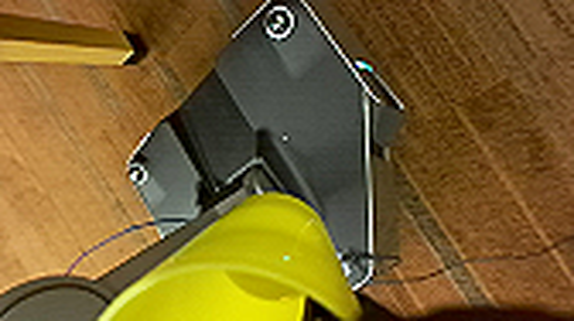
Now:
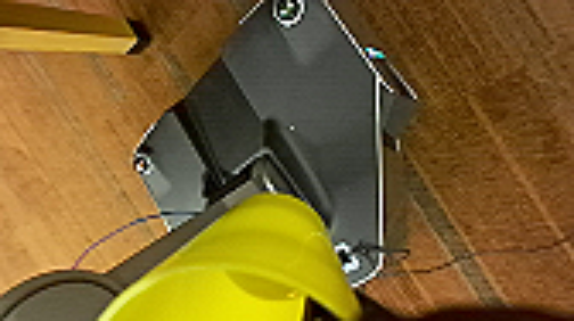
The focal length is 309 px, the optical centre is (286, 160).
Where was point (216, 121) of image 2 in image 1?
[210, 131]
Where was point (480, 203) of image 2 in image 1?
[469, 210]
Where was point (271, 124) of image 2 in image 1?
[263, 134]
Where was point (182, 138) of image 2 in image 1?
[176, 147]
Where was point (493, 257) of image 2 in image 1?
[484, 264]
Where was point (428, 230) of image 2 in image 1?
[420, 237]
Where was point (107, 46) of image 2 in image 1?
[104, 57]
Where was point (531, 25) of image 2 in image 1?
[514, 39]
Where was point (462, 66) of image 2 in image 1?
[449, 77]
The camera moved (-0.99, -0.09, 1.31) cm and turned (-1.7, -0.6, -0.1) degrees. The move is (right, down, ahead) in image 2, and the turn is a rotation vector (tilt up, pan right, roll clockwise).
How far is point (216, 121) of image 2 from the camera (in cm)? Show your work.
In image 1: (210, 131)
Lens distortion: small
With the camera's turn undone = (210, 131) rotated by (1.7, 0.6, 0.1) degrees = (213, 122)
Shift in x = 213 − 216 = -3 px, too small to triangulate
Depth ≈ 71.1 cm
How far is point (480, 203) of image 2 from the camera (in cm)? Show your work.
In image 1: (469, 210)
Lens distortion: small
With the camera's turn undone = (469, 210) rotated by (1.7, 0.6, 0.1) degrees = (473, 201)
Shift in x = 473 − 480 = -7 px, too small to triangulate
Depth ≈ 76.4 cm
